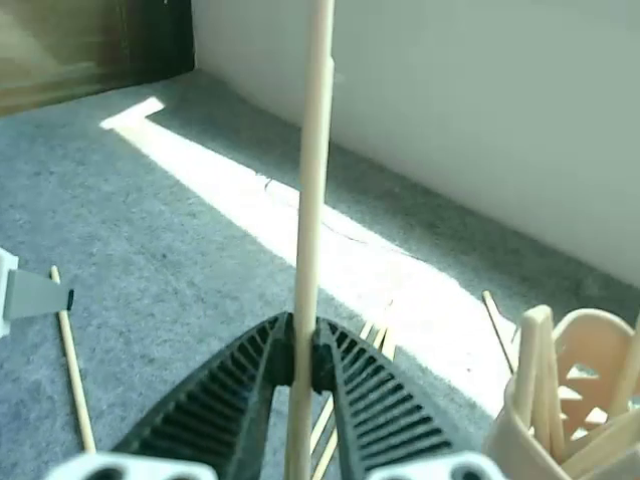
In the real scene, the point at 288,382 and the point at 134,375 are separated by 237 mm, point to point.
By my estimate, the point at 383,441 is 82 mm from the camera.
The depth at the point at 216,268 is 410 mm.
